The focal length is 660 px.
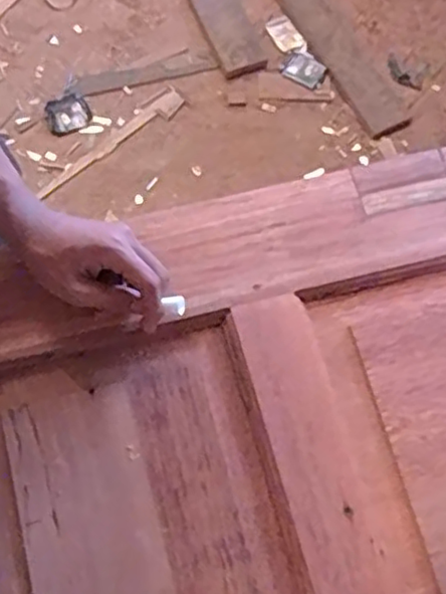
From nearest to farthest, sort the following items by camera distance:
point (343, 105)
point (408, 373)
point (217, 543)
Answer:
point (217, 543) < point (408, 373) < point (343, 105)

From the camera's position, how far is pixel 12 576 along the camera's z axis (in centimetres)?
48.6

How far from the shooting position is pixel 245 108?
1.688 meters

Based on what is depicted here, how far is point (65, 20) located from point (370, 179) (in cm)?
142.5

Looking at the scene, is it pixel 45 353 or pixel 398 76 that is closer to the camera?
pixel 45 353

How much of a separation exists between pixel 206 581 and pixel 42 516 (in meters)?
0.137

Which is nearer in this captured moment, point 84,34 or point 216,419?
point 216,419

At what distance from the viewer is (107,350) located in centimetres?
55.3

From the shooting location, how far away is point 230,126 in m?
1.662

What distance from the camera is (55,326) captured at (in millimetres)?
557

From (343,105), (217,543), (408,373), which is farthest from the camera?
(343,105)

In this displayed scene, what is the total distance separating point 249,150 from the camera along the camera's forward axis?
1640 mm

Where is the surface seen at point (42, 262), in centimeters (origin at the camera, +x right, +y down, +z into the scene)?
(-14.2, -2.7, 51.8)

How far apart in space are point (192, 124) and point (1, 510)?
4.255ft

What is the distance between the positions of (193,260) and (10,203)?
160 mm

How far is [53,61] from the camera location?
1729mm

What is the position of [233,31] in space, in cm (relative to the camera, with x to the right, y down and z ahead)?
(2.5, -68.2, 176.2)

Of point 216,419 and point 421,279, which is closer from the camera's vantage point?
point 216,419

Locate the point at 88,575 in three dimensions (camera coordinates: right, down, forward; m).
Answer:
(-0.102, 0.213, 0.491)

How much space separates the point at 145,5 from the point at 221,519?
160.0cm

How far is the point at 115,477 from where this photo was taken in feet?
1.703

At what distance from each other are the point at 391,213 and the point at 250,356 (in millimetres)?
186

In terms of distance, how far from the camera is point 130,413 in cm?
53.7
